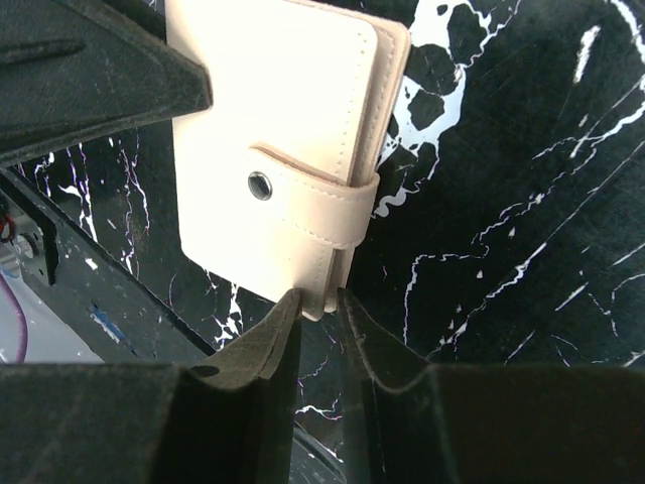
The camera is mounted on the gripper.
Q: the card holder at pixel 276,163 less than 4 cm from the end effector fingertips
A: nope
